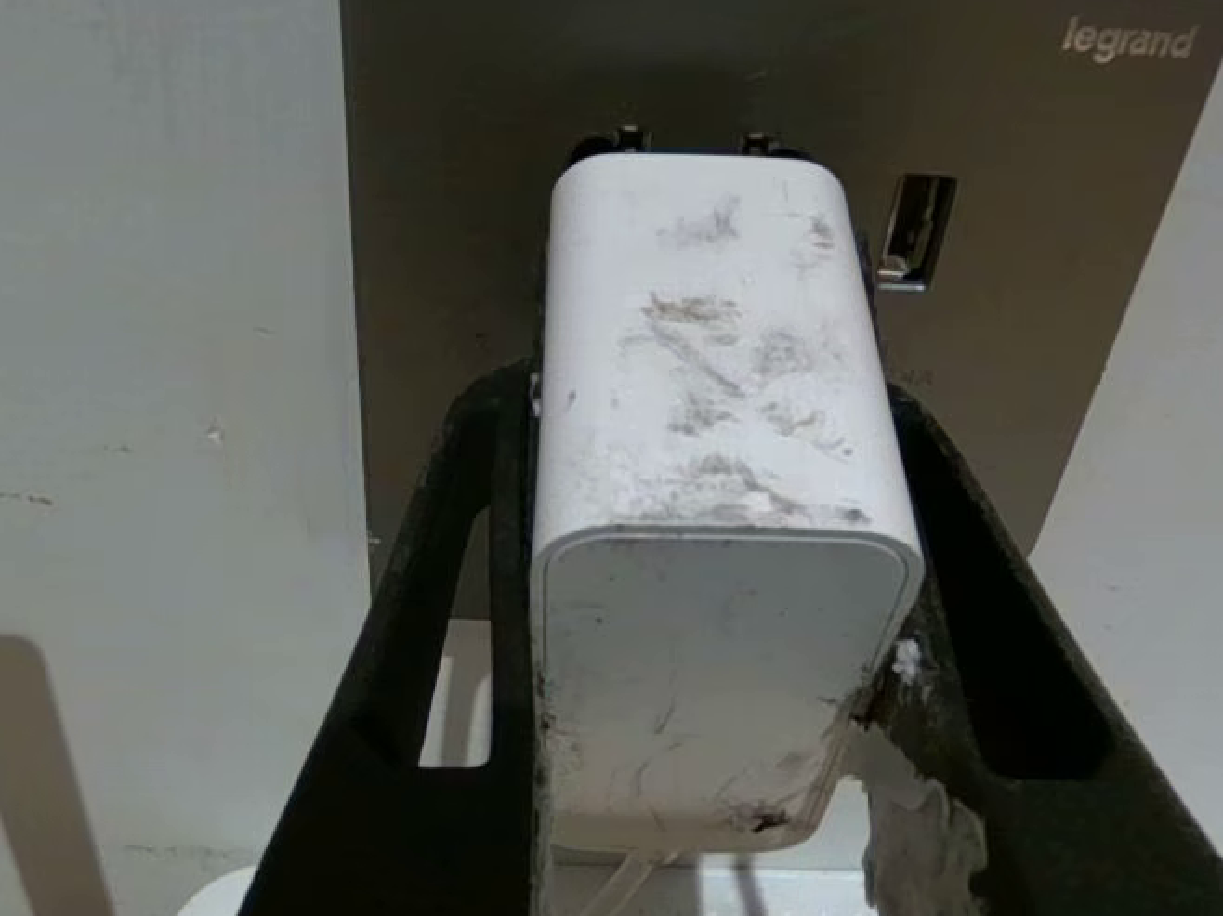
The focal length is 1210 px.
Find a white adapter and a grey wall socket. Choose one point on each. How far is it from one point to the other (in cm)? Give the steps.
White adapter: at (718, 316), depth: about 10.4 cm
Grey wall socket: at (1064, 222), depth: about 12.6 cm
Gap across the image: about 4.1 cm
Depth gap = 12.6 - 10.4 = 2.2 cm
Straight-line distance = sqrt(gap across the image^2 + depth gap^2) = sqrt(4.1^2 + 2.2^2) = 4.7 cm
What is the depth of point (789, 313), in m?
0.105
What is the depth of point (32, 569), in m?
0.166
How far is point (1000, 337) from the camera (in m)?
0.136
